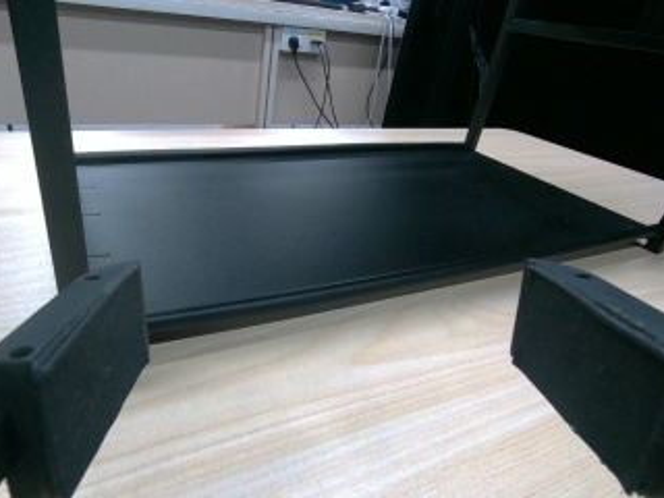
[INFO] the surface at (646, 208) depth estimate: 0.41 meters
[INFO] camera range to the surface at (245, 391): 0.15 meters
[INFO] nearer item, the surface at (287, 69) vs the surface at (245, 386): the surface at (245, 386)
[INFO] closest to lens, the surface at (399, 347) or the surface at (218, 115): the surface at (399, 347)
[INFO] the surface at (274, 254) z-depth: 0.22 meters
